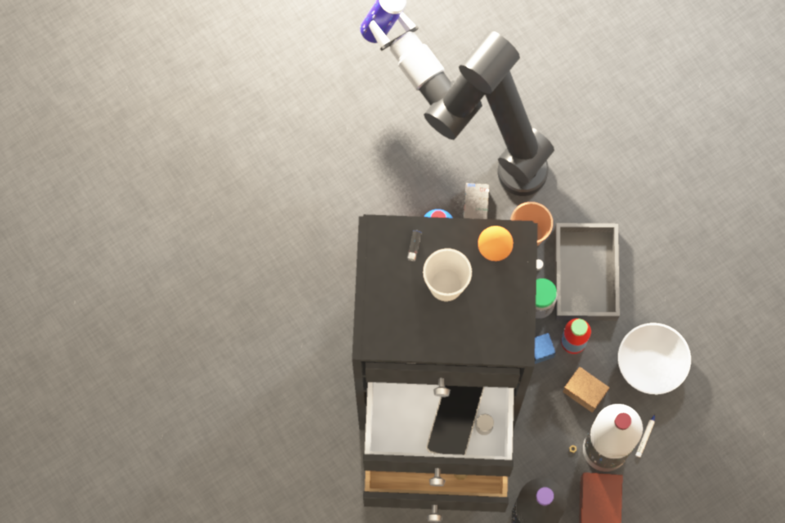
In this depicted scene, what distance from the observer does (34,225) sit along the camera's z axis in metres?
3.90

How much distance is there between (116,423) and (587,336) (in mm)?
933

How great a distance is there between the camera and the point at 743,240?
389.1 centimetres

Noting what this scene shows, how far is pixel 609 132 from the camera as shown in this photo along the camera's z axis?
155.56 inches

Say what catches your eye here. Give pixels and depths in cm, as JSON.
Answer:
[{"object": "ball", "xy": [495, 243], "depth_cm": 315.3}, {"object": "box", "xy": [585, 389], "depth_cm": 376.5}]

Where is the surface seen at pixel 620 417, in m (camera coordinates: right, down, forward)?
(0.408, 0.281, 3.483)

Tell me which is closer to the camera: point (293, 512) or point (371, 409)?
point (371, 409)

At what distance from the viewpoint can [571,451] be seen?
12.383 feet

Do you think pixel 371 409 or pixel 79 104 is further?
pixel 79 104

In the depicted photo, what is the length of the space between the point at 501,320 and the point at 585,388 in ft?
2.10

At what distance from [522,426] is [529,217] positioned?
1.381 feet

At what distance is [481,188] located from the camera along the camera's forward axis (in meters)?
3.88

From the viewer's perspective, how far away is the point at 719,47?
3999 mm

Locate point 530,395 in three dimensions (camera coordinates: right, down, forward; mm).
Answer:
(270, 264, 3810)

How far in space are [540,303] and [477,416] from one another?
43.6 cm

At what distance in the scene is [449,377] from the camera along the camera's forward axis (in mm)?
3209

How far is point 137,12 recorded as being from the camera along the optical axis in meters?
4.02

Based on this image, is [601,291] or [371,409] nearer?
[371,409]
